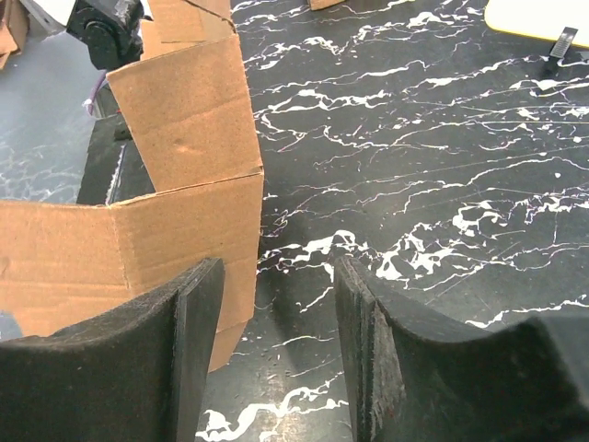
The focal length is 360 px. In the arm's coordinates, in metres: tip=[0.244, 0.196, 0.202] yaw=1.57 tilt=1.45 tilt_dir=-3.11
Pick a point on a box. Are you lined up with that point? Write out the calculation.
Box: at (75, 261)
Spot straight below the gripper: (328, 359)
Error right in the image ≈ -0.068 m
Error up in the image ≈ -0.006 m (measured in the arm's xy plane; from this camera angle, the point appears above the landing spot)
Image right, in the arm's axes = (cos(yaw), sin(yaw)) = (cos(1.57), sin(1.57)) = (0.001, 1.000)
Image up, in the arm's axes = (-sin(yaw), cos(yaw)) = (-1.000, 0.001)
Move = error right × image right + error up × image up = -0.068 × (0.001, 1.000) + (-0.006) × (-1.000, 0.001) = (0.006, -0.068) m
Goal = tip + move = (0.244, 0.196) + (0.006, -0.068) = (0.250, 0.128) m
Distance to move = √(0.006² + (-0.068)²) = 0.068 m
Lined up (within 0.02 m)? 0.068 ≥ 0.02, so no
